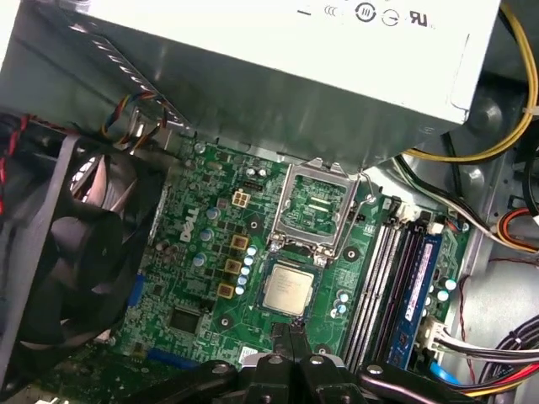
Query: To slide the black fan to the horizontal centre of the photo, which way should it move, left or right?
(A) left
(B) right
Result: B
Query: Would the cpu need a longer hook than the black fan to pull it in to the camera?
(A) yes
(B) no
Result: A
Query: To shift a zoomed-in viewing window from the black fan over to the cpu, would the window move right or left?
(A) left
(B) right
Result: B
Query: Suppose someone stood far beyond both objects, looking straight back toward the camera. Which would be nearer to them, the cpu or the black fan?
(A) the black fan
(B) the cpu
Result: B
